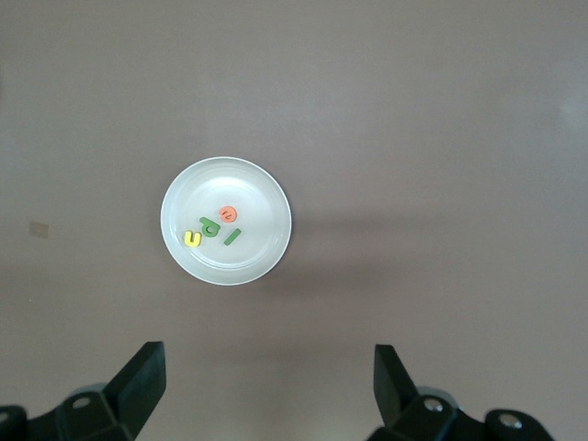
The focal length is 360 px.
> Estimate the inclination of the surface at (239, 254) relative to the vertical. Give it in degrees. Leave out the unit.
87
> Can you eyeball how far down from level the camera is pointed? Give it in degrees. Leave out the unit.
81
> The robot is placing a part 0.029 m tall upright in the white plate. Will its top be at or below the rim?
no
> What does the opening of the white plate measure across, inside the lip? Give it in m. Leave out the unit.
0.186
